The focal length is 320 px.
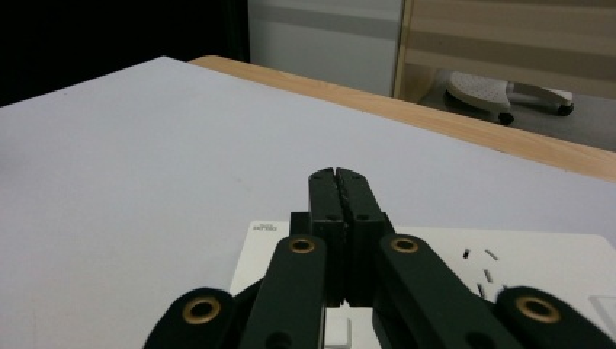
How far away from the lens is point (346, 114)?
1.208 feet

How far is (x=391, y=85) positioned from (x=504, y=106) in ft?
1.944

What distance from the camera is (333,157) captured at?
0.299 meters

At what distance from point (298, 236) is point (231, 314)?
2.4 cm

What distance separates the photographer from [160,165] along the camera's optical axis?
0.300 meters

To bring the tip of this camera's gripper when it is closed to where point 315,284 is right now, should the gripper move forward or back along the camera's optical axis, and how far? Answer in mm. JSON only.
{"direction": "back", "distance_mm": 52}

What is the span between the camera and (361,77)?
150.6 cm

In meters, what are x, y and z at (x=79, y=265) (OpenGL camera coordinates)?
(-0.153, -0.060, -0.210)

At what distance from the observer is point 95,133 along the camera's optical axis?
0.354m

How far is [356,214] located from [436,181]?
21.1 centimetres

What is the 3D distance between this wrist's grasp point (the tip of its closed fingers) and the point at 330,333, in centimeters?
7.2

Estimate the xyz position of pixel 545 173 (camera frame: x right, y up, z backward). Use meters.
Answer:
(0.206, 0.001, -0.269)

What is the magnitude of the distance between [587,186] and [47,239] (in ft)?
1.383

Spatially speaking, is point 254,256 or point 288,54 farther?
point 288,54

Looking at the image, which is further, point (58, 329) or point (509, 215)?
point (509, 215)

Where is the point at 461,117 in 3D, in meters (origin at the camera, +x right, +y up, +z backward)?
(0.194, 0.073, -0.394)

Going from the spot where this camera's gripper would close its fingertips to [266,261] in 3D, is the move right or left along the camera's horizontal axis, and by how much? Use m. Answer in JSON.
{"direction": "left", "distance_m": 0.032}

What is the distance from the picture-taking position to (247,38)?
1164 mm

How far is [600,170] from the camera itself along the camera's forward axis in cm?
30.0

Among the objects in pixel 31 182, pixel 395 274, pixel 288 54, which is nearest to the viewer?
pixel 395 274

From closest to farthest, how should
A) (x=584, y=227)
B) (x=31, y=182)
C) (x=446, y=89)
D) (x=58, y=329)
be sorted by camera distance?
(x=58, y=329) → (x=584, y=227) → (x=31, y=182) → (x=446, y=89)

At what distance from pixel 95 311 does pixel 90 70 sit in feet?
2.762

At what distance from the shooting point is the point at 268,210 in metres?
0.247

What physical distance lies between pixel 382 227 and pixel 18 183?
1.142ft

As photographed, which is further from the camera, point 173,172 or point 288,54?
point 288,54

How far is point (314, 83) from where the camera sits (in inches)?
19.53

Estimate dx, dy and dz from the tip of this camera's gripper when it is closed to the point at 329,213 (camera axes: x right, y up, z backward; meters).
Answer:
(-0.003, -0.002, 0.029)
